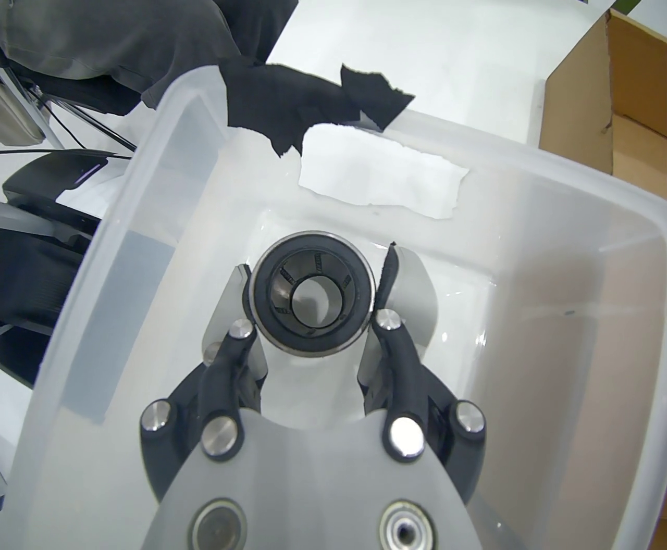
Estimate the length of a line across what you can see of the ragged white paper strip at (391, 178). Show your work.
Real size ~ 7.1 cm
Endpoints: (302, 150), (456, 199)
Size in pixels = sqrt((456 - 302)**2 + (199 - 150)**2) = 162 px
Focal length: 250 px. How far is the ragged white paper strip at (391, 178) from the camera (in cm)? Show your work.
Distance from the camera = focal length * real size / size in pixels = 250 * 7.1 / 162 = 11.0 cm
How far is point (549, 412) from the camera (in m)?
0.102
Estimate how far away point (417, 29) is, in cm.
21.2
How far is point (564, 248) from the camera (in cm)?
11.1
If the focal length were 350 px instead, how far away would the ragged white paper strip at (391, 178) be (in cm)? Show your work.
Distance from the camera = focal length * real size / size in pixels = 350 * 7.1 / 162 = 15.3 cm
